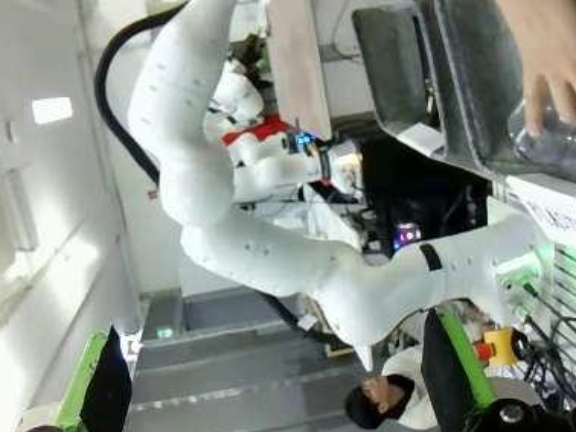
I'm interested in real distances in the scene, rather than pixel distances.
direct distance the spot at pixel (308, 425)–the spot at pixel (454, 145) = 155.9 inches
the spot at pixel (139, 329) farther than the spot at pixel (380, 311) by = 184.9 inches
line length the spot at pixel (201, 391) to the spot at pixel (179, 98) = 172.9 inches
